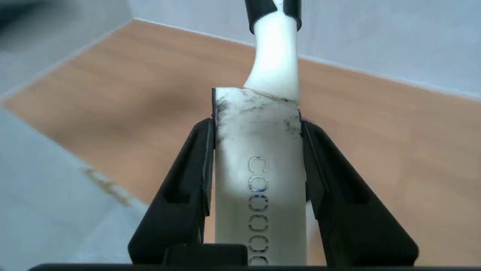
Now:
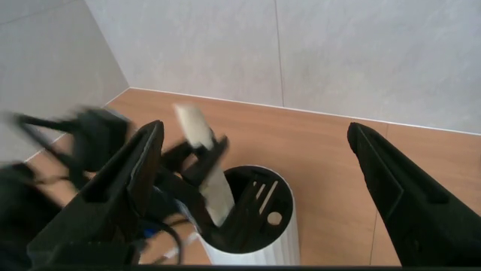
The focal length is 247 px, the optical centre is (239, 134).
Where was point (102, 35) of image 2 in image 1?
out of view
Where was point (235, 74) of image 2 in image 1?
hidden
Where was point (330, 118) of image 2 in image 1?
[361, 74]
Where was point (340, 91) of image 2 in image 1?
[380, 43]
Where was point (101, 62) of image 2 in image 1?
out of view
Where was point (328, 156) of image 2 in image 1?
[356, 114]
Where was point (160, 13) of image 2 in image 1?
out of view
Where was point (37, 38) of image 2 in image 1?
out of view
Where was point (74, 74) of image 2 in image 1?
out of view
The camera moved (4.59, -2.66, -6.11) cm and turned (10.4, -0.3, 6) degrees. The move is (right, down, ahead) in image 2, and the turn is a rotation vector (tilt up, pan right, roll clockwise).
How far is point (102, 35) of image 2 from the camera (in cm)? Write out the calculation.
Same point in image 1: out of view, so can't triangulate
Estimated depth ≈ 103.4 cm
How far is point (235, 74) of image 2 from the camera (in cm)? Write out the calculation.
Same point in image 1: hidden, so can't triangulate
Estimated depth ≈ 84.2 cm
